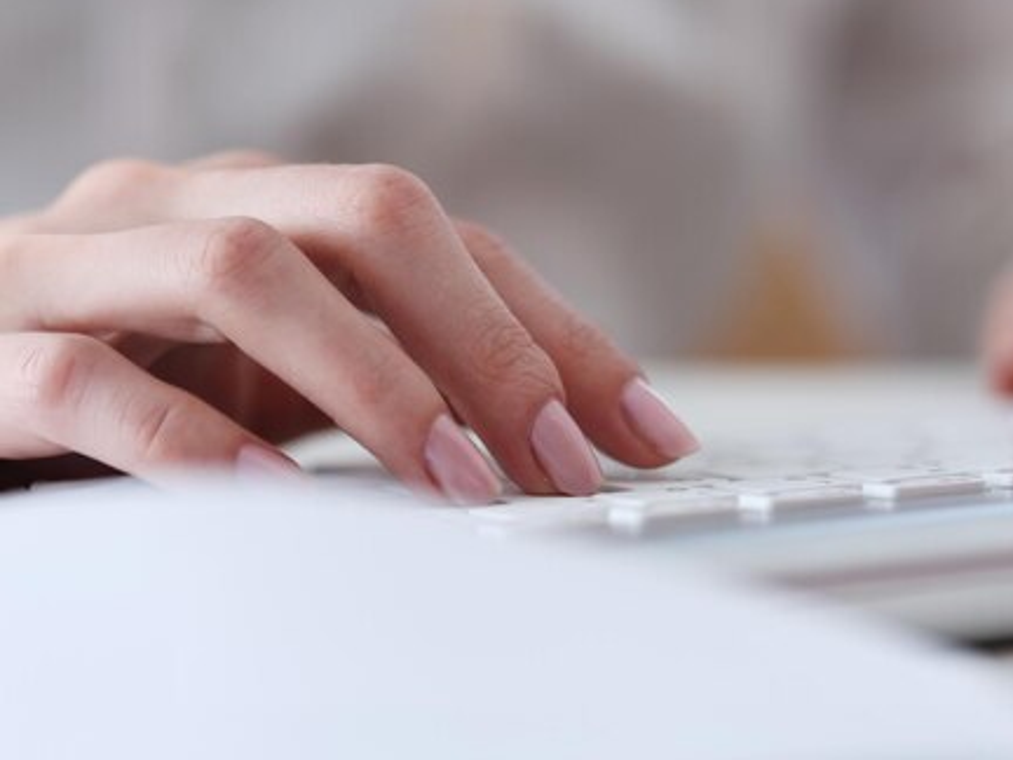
nearer of the keyboard key @ (x=669, y=507) and the point at (x=221, y=606): the point at (x=221, y=606)
the point at (x=406, y=435) range from camera: 38.5 cm
the point at (x=406, y=435) to the keyboard key @ (x=669, y=507) dist: 5.5 cm
the point at (x=94, y=376) depth from viewpoint: 39.8 cm
depth reading for the point at (x=439, y=313): 40.9 cm
Euclidean distance the point at (x=439, y=313) to the point at (x=221, y=606): 13.1 cm
